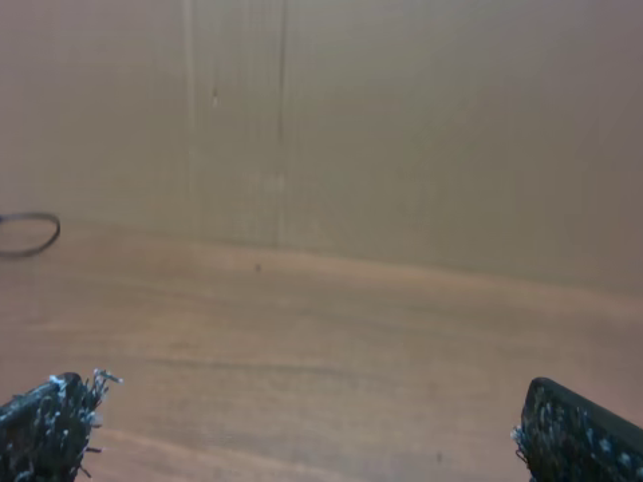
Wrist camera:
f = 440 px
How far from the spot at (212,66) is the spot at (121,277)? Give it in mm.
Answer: roughly 321 mm
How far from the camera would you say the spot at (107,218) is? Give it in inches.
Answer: 29.0 in from the camera.
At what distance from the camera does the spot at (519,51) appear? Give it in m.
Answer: The spot at (519,51) sits about 0.535 m away.
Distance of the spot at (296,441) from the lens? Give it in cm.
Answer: Estimated at 37.0 cm.
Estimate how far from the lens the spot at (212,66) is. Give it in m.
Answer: Depth: 0.607 m.
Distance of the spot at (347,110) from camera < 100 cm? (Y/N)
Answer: Y
